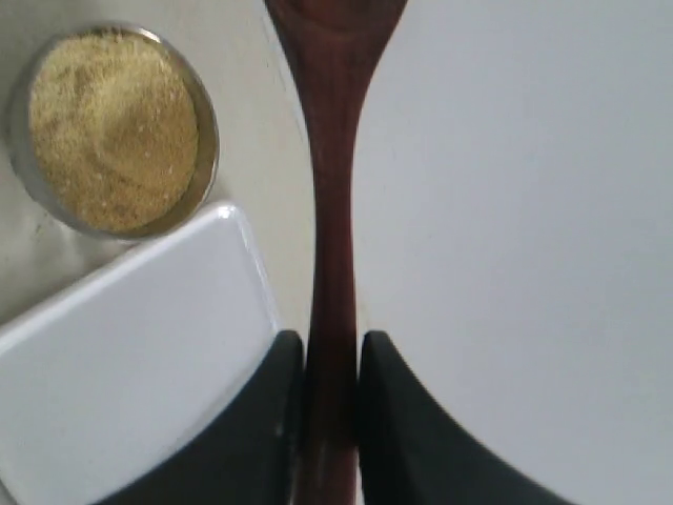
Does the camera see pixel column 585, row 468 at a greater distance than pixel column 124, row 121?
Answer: Yes.
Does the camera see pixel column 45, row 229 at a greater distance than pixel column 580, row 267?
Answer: No.
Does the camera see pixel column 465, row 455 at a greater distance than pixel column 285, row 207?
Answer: No.
